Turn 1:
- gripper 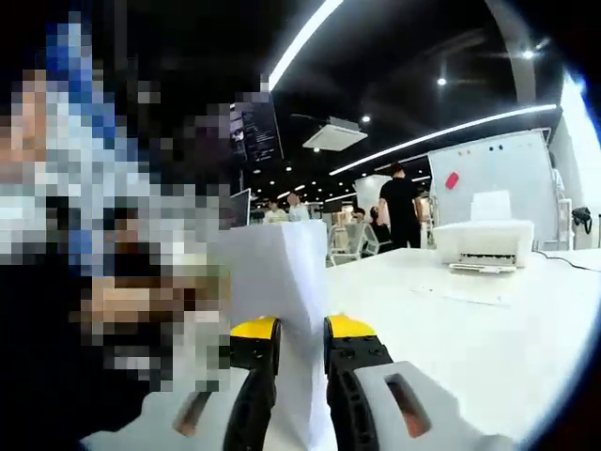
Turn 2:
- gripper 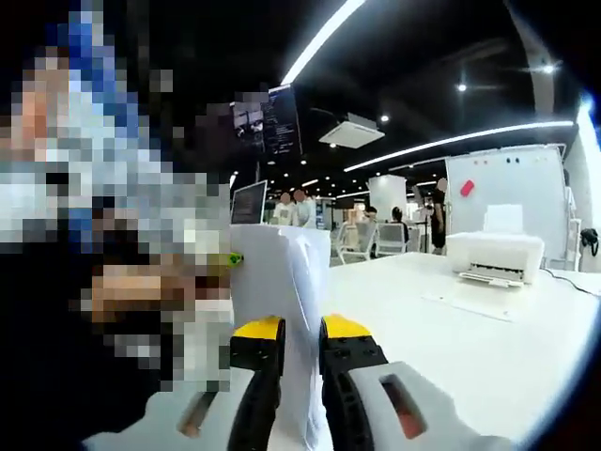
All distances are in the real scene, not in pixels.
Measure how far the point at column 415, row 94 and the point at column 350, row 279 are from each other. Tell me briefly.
I get 3.01 metres.
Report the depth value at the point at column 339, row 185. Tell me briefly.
Maybe 5.14 metres.
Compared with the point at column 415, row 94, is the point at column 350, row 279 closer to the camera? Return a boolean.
true
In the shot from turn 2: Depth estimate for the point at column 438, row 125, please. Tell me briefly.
About 2.69 metres from the camera.
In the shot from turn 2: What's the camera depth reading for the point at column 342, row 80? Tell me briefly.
Its depth is about 2.08 metres.
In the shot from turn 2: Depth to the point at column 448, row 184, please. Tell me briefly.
The depth is 1.00 metres.
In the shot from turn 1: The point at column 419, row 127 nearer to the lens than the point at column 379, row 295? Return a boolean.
false
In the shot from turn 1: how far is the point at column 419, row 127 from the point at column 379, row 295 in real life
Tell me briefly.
About 4.05 metres, straight-line.
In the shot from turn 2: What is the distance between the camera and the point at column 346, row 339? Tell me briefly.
The point at column 346, row 339 sits about 0.08 metres away.
